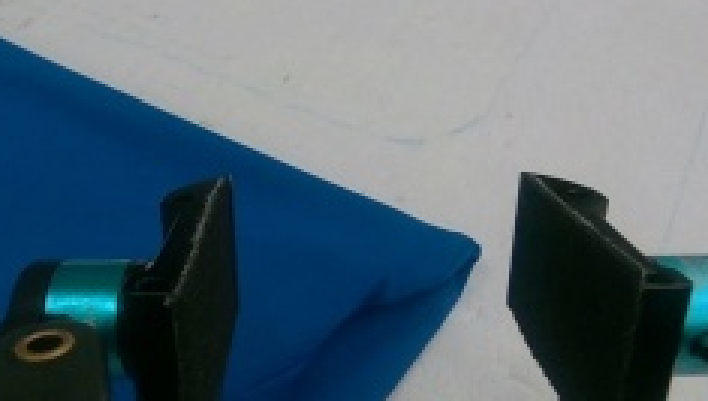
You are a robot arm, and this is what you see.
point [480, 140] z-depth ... 24.1 cm.
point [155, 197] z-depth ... 20.6 cm.
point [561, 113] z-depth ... 25.3 cm.
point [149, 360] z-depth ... 7.6 cm.
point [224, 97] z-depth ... 25.3 cm.
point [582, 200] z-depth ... 9.9 cm.
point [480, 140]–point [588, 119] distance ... 4.4 cm.
